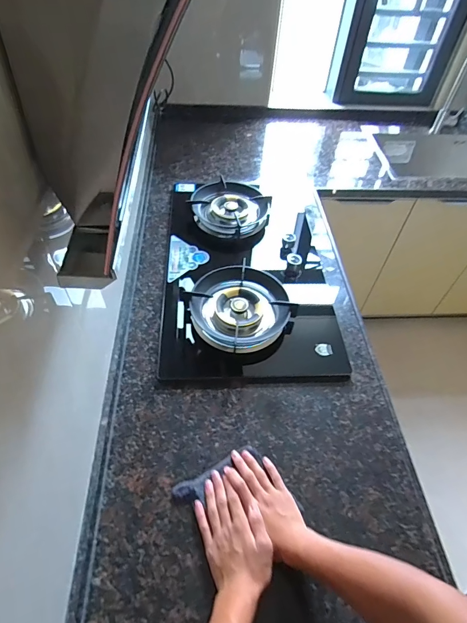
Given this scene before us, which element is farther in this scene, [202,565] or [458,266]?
[458,266]

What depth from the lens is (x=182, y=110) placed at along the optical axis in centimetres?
145.2

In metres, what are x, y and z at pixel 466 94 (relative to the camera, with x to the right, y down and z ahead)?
(0.870, -0.808, 1.373)

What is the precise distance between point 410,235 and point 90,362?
1340 millimetres

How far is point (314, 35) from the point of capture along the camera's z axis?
1.544m

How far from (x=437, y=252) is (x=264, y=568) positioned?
145.5 cm

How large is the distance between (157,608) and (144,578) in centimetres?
4.4

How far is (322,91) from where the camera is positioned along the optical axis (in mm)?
1636

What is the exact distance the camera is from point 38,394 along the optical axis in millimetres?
779

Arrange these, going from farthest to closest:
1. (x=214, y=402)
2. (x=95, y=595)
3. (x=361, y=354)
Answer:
(x=361, y=354), (x=214, y=402), (x=95, y=595)

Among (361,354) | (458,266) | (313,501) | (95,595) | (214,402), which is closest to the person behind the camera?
(95,595)

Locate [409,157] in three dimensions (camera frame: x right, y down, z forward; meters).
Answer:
(0.761, -0.664, 1.591)

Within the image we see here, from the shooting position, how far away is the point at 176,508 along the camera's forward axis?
2.092ft

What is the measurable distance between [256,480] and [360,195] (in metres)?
1.036

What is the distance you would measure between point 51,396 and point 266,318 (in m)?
0.517

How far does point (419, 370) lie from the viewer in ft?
6.096

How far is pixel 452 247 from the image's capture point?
4.952 ft

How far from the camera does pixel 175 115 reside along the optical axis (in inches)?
56.72

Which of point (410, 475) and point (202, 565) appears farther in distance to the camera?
point (410, 475)

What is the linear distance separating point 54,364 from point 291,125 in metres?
1.397

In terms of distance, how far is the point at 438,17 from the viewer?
54.69 inches

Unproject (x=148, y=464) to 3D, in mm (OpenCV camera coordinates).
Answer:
(-157, 283, 682)

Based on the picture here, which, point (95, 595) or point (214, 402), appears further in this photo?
point (214, 402)
